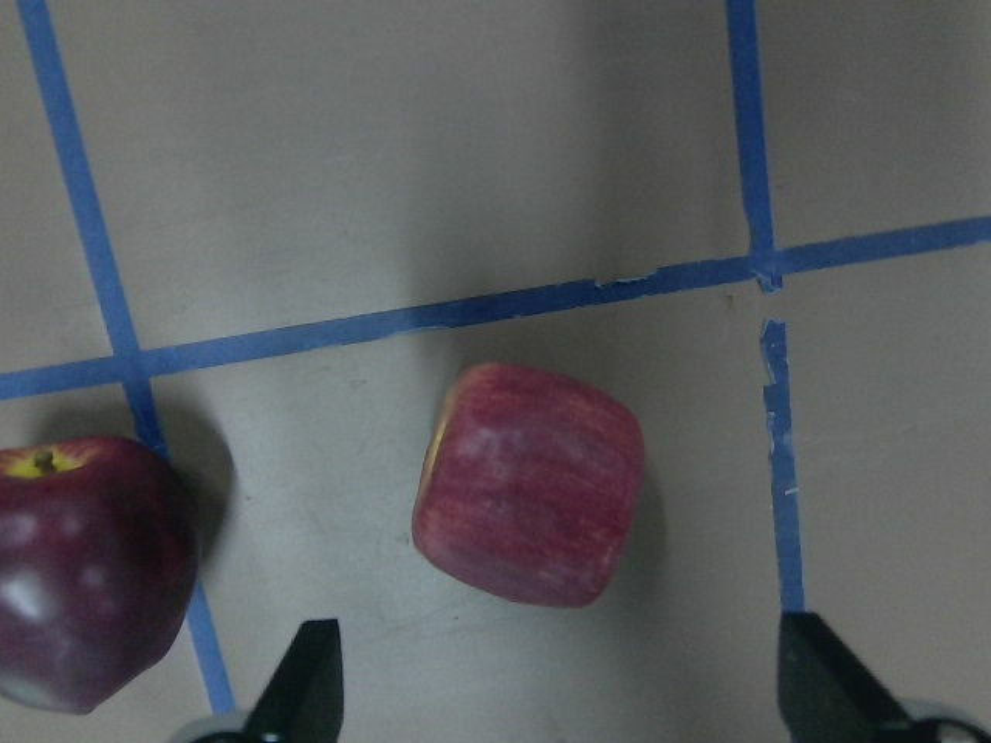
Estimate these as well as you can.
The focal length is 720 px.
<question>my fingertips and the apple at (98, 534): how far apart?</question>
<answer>15.3 centimetres</answer>
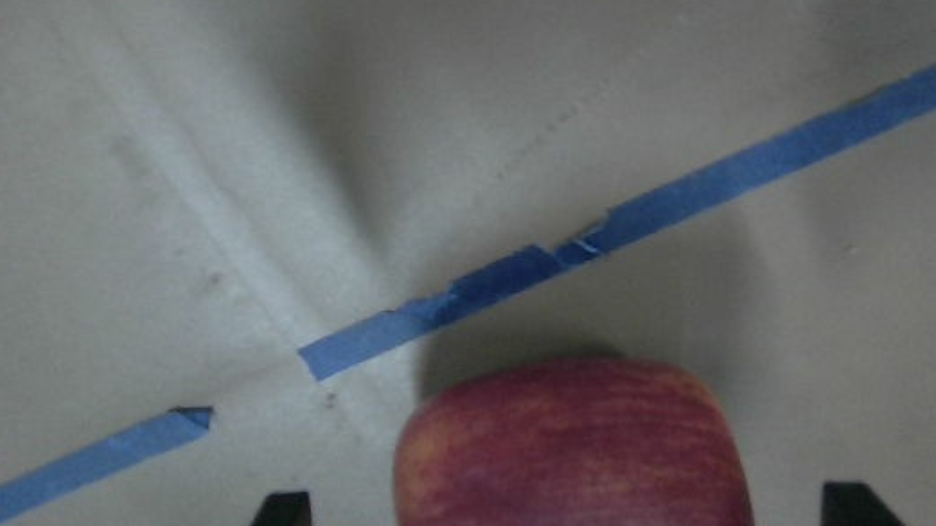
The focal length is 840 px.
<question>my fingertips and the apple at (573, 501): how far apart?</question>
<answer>1.3 centimetres</answer>
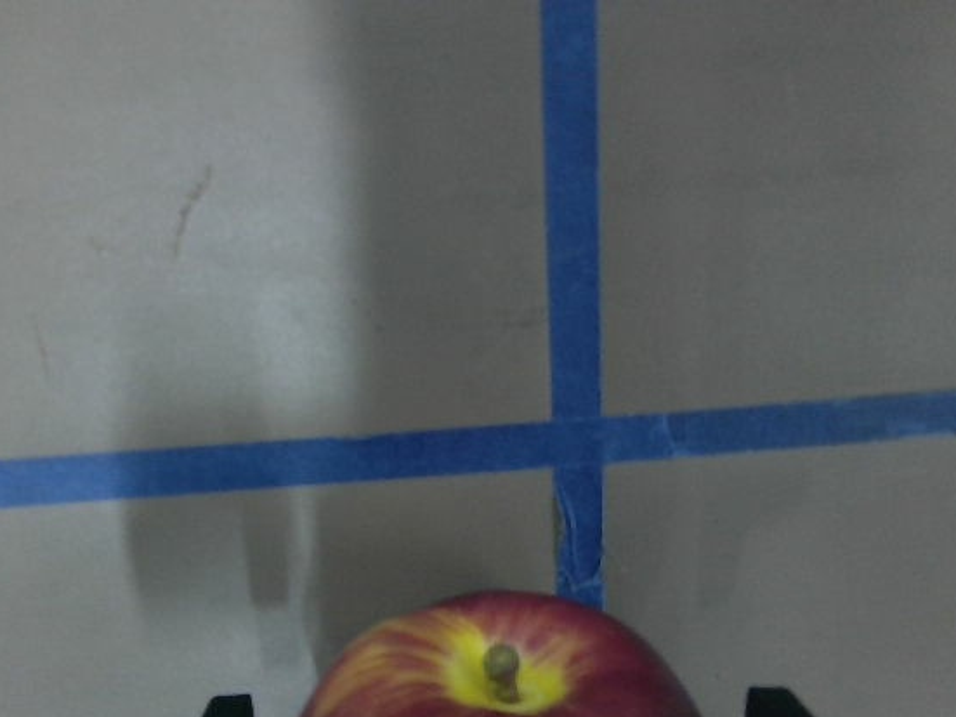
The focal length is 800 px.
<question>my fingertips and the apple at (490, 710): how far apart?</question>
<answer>1.9 centimetres</answer>
